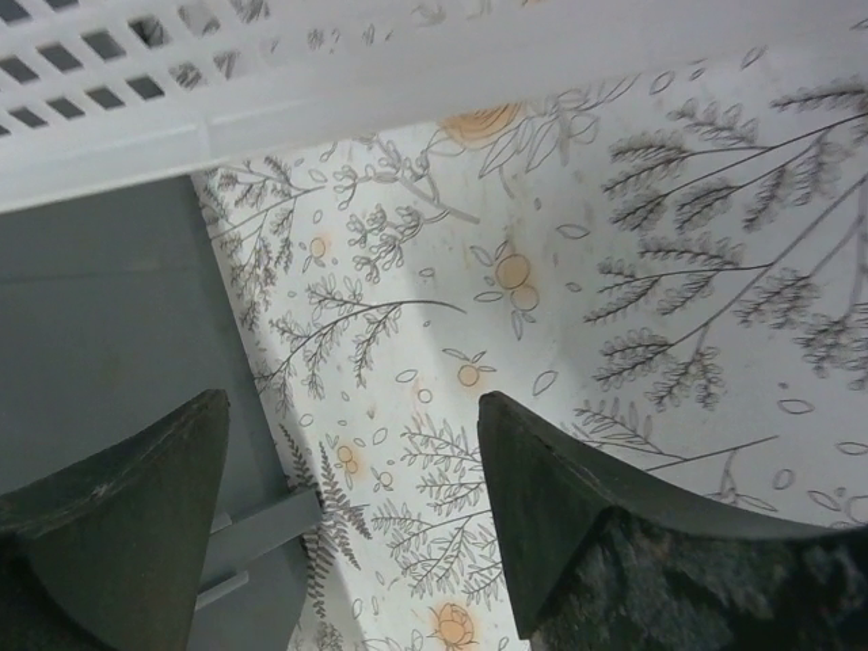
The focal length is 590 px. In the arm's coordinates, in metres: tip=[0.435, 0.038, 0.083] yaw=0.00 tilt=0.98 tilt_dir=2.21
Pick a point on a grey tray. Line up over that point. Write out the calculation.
Grey tray: pixel (19, 312)
Spot straight below the gripper: (504, 357)
Offset right in the picture ~ -0.154 m
Offset up in the picture ~ 0.015 m
Picture right, in the arm's axes = (cos(yaw), sin(yaw)) = (cos(0.00), sin(0.00)) = (1.000, 0.000)
Picture up, in the arm's axes = (-sin(yaw), cos(yaw)) = (0.000, 1.000)
Move = offset right * picture right + offset up * picture up = -0.154 * (1.000, 0.000) + 0.015 * (0.000, 1.000) = (-0.154, 0.015) m
Target = tip + move = (0.435, 0.038) + (-0.154, 0.015) = (0.281, 0.053) m
Distance to move = sqrt((-0.154)**2 + 0.015**2) = 0.155 m
Lined up already (within 0.02 m)? 0.155 >= 0.02, so no
